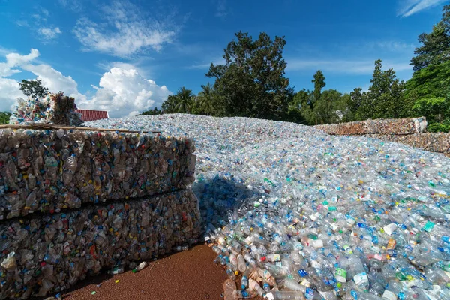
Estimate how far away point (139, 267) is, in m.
2.234
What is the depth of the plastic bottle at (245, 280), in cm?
217.9
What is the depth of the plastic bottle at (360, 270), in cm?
205.9
